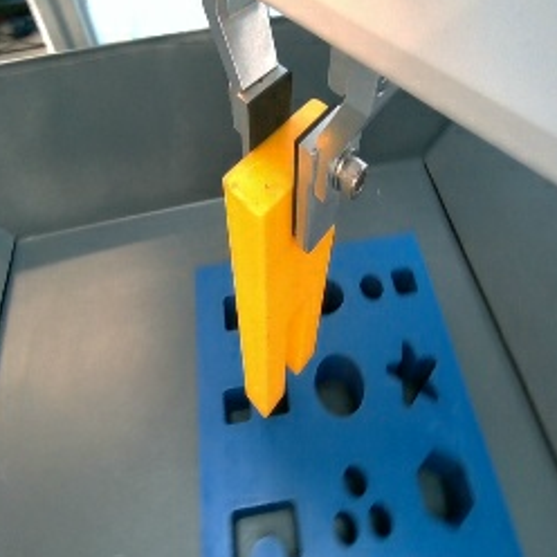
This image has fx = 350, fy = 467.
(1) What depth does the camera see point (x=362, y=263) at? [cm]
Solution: 35.2 centimeters
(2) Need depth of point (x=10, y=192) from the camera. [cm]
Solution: 39.2 centimeters
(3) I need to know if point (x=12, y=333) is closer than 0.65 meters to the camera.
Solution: yep
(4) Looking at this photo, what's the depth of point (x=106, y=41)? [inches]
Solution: 15.8 inches
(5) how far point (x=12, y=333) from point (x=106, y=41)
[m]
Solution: 0.272 meters
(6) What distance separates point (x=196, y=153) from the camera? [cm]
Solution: 41.8 centimeters
